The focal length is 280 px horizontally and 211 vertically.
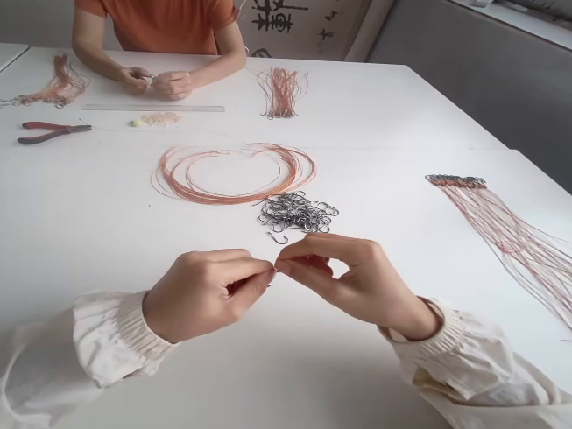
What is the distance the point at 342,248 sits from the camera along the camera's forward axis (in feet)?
0.723

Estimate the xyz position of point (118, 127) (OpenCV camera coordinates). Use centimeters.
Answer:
(-34.2, -23.6, 51.9)

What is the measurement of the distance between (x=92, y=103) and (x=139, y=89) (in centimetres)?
11.4

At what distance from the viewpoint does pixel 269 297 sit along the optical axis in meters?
0.345

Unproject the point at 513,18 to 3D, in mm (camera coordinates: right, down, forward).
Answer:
(675, -780, 871)

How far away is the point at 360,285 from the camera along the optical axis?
22.1 cm

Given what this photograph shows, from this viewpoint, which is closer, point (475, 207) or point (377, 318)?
point (377, 318)

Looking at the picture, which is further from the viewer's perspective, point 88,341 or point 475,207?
point 475,207

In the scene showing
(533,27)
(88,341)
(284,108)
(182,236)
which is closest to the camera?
(88,341)

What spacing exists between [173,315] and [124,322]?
3.9cm

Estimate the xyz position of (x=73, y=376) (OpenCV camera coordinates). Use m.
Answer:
(-0.158, 0.159, 0.196)

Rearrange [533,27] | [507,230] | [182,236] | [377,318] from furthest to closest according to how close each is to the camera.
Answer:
[533,27] > [507,230] > [182,236] > [377,318]

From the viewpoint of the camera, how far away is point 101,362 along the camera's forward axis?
0.585ft

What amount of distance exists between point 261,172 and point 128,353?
0.385 meters

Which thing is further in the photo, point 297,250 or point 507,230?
point 507,230

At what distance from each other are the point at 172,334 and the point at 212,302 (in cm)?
4.5

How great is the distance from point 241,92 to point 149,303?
27.47 inches

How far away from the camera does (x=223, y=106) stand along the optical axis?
24.66 inches

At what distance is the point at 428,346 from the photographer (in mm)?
230

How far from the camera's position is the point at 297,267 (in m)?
0.243

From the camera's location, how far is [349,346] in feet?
1.042

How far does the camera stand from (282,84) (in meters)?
0.745

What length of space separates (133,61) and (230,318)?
3.301ft
